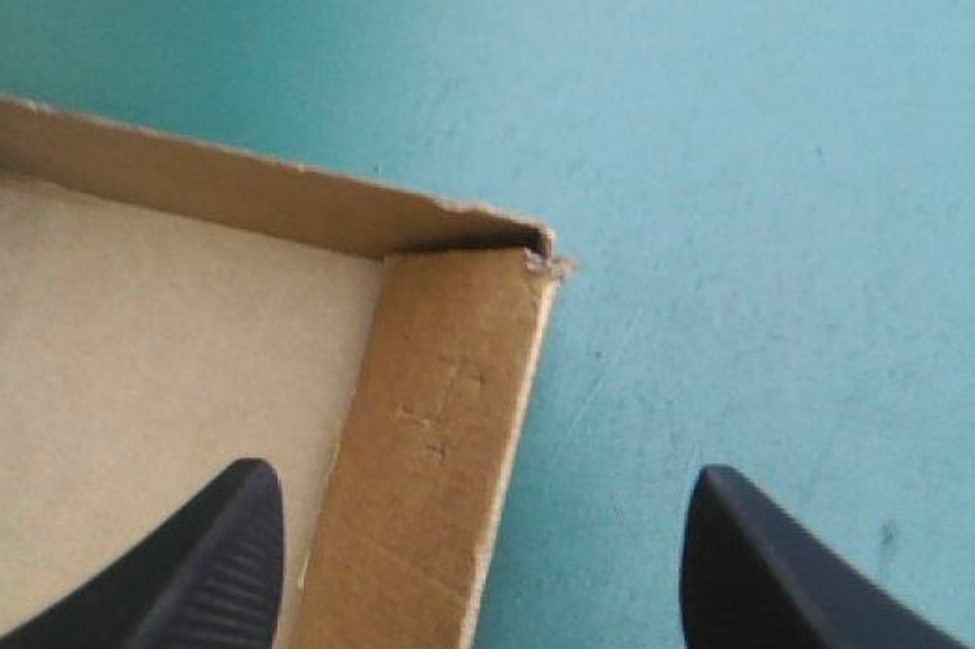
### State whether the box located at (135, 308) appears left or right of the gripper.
The box? left.

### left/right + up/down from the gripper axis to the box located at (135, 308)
It's 0.124 m to the left and 0.054 m down.

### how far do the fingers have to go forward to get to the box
Still 0.208 m.

